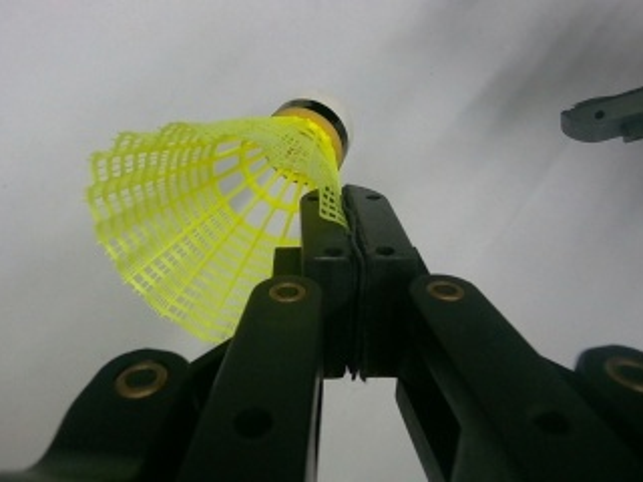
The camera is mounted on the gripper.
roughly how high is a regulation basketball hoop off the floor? about 3.05 metres, or 10 feet
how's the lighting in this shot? a bit dim, with soft shadows
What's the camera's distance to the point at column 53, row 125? 186 mm
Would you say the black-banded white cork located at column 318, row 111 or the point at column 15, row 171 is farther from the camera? the point at column 15, row 171
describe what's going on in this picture a black gripper with its jaws closed together is at the edge of a yellow shuttlecock's mesh skirt. the background is a plain, pale grey-white surface with soft shadows. part of another dark grey piece pokes in from the right edge.
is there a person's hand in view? no, no hand in view
